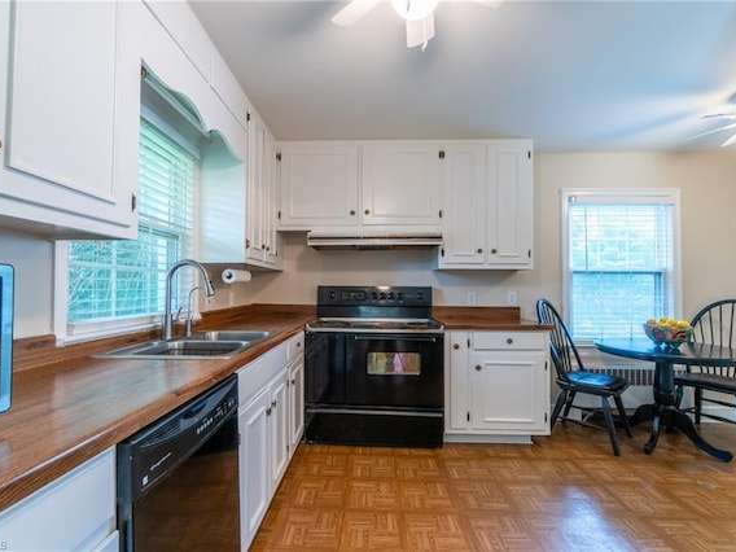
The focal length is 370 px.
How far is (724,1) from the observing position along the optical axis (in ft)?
4.84

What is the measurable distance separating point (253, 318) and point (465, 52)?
2.24 meters

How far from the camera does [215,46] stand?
172 centimetres

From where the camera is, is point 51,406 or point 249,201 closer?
point 51,406

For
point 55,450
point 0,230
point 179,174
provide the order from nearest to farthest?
point 55,450 < point 0,230 < point 179,174

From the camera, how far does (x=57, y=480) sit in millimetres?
575

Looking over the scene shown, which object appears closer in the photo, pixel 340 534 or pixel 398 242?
pixel 340 534

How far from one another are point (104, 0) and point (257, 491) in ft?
5.70

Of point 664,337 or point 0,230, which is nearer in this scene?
point 0,230

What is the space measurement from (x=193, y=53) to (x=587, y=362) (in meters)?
3.43

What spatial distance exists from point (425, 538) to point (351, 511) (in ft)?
1.24

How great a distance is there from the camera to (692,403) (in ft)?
10.2

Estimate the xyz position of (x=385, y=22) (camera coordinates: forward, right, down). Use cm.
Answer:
(157, 7, -108)

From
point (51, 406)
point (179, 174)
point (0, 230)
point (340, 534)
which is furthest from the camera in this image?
point (179, 174)

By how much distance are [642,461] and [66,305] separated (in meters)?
3.14

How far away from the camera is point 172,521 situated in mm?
875

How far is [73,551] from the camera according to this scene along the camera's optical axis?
62 cm

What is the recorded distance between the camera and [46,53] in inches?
32.2

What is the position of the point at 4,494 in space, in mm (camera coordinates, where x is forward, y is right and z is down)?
(484, -482, 289)

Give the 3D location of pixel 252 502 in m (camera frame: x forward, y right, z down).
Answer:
(1.44, -0.46, 0.89)

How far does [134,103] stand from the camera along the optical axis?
115cm

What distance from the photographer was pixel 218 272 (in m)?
2.49

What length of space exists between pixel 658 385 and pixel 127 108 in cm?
345
